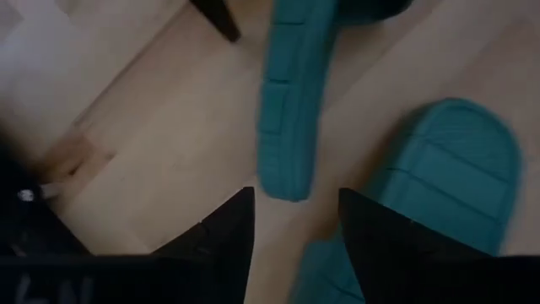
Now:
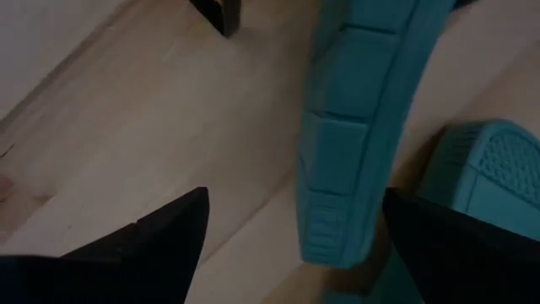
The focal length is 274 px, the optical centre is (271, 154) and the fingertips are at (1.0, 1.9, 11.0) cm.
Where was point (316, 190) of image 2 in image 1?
[264, 131]
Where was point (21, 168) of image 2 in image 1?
[97, 137]
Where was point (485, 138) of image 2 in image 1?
[433, 114]
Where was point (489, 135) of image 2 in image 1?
[439, 110]
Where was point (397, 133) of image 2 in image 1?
[318, 94]
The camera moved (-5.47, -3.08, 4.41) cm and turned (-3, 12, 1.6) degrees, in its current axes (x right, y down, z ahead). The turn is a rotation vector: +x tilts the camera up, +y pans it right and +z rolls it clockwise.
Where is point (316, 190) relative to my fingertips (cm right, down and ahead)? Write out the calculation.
In image 1: (264, 131)
Lens distortion: small
Corrected for the turn = (264, 131) rotated by (3, -12, -1.6) degrees = (204, 117)
Shift in x = 204 - 316 = -112 px
Pixels from centre = 204 - 271 = -67 px
Depth = (focal length * move right - pixels from centre * move ahead) / shift = (274 * (-5.47) - (-67) * 4.41) / (-112) = (-1498.78 - (-295.47)) / (-112) = -1203.31 / (-112) = 10.7 cm
Right of the camera = (x - centre x) * depth / focal length = (316 - 271) * 10.7 / 274 = 1.8 cm
Down from the camera = (y - centre y) * depth / focal length = (190 - 154) * 10.7 / 274 = 1.4 cm
From the fingertips = (right, down, depth) - fingertips = (1.8, 1.4, 10.7) - (1.0, 1.9, 11.0) = (0.8, -0.5, -0.3) cm
Would closing now pinch that exact spot? yes
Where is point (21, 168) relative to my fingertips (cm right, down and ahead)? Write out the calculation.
In image 1: (97, 137)
Lens distortion: small
Corrected for the turn = (97, 137) rotated by (3, -12, -1.6) degrees = (1, 125)
Shift in y = 125 - 168 = -43 px
Pixels from centre = 125 - 154 = -29 px
Depth = (focal length * move down - pixels from centre * move ahead) / shift = (274 * (-3.08) - (-29) * 4.41) / (-43) = (-843.92 - (-127.89)) / (-43) = -716.03 / (-43) = 16.7 cm
Right of the camera ≈ -15.5 cm
Down from the camera ≈ 0.9 cm
From the fingertips = (right, down, depth) - fingertips = (-15.5, 0.9, 16.7) - (1.0, 1.9, 11.0) = (-16.5, -1.0, 5.7) cm
Would closing now pinch that exact spot? no
